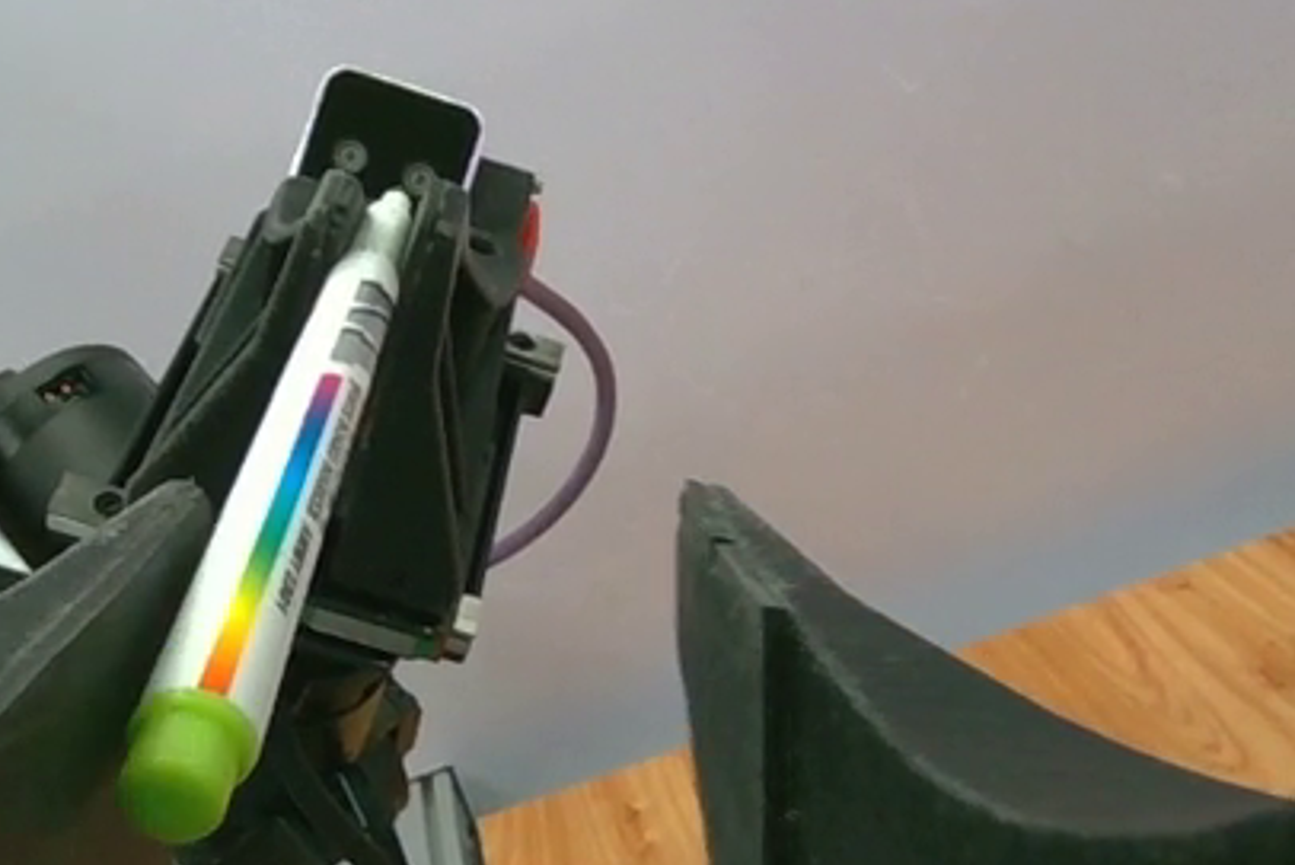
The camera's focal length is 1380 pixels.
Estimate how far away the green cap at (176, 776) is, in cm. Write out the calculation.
Actual span ≈ 1.2 cm
Edges: (147, 834), (216, 697)
Span in the image = √((216 - 147)² + (834 - 697)²) = 153 px
Distance from the camera = focal length · actual span / span in the image = 1380 · 1.2 / 153 = 10.8 cm
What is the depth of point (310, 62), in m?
0.697
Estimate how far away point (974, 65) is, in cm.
74.3
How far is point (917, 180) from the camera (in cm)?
75.8
